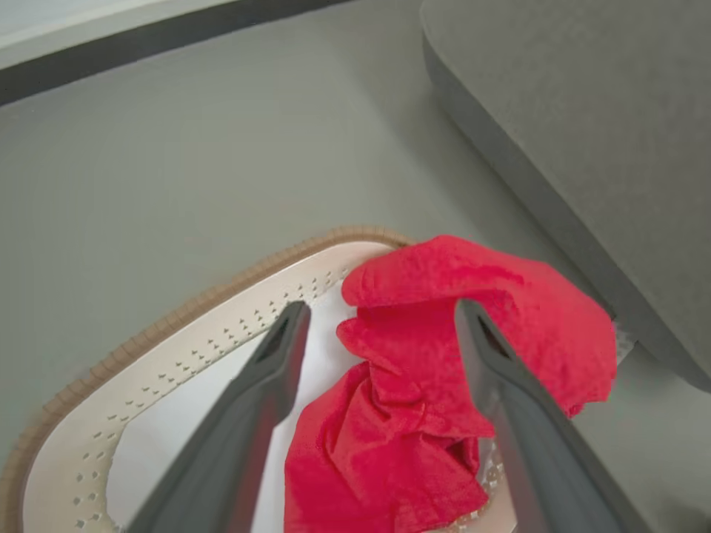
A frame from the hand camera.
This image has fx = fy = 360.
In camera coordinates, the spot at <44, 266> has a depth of 36.9 centimeters.
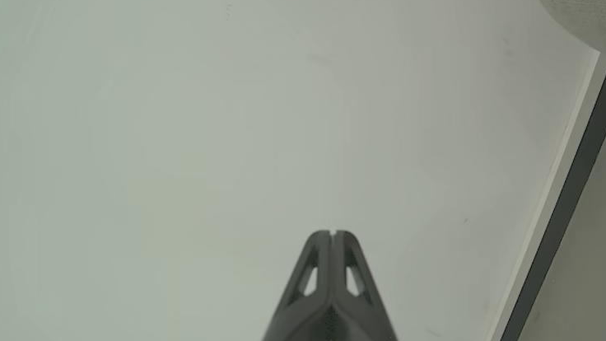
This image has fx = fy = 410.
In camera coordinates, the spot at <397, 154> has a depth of 65.0 centimeters.
